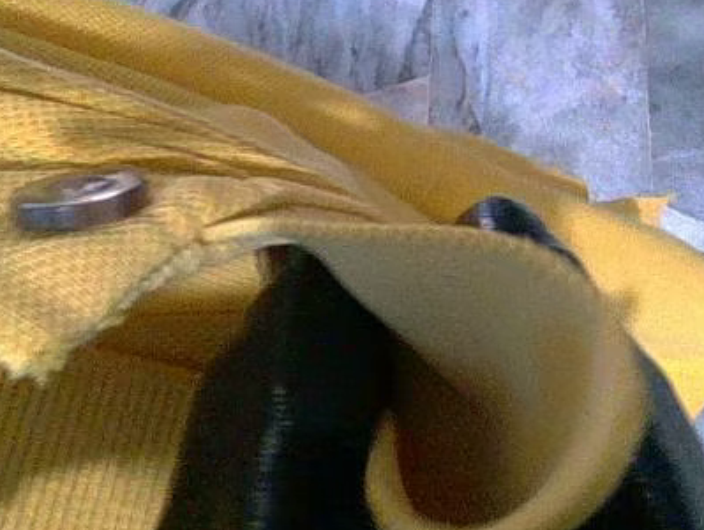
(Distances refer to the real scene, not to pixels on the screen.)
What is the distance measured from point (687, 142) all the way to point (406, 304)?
788mm

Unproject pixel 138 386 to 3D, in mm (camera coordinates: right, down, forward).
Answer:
(-24, 14, 83)

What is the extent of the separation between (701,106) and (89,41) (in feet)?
2.551

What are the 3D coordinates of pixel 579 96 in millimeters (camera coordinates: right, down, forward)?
(276, -204, 843)

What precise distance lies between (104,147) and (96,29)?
1.68 inches

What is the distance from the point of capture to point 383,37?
1079mm

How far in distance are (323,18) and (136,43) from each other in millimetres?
1139

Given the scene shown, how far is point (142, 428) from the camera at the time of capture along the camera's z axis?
3.26 inches

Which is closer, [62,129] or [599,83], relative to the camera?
[62,129]

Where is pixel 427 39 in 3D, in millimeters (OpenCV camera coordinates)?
(112, -331, 1020)

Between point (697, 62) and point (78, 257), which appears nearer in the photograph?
point (78, 257)

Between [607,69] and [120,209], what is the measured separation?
2.813 feet

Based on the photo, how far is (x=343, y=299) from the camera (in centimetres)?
6.5

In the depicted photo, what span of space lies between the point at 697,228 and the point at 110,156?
759mm

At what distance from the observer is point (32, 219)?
0.066 metres

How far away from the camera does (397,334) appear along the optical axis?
0.218 feet

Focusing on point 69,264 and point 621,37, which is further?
point 621,37

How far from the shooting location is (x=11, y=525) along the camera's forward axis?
79 millimetres

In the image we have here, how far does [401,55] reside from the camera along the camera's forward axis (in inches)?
41.26

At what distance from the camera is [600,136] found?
81.6 cm

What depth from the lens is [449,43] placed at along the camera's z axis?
3.251 feet
